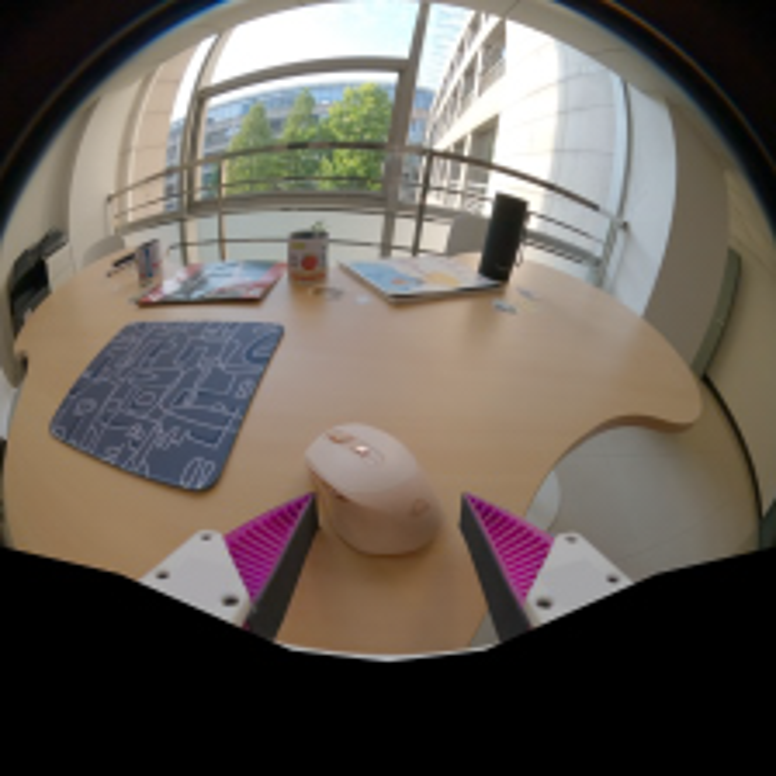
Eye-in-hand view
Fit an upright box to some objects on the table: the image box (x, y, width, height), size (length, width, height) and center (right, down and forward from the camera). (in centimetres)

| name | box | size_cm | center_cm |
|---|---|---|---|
| beige computer mouse | [305, 423, 138, 131] | [9.7, 6.5, 3.9] | [-1.3, 6.9, 19.6] |

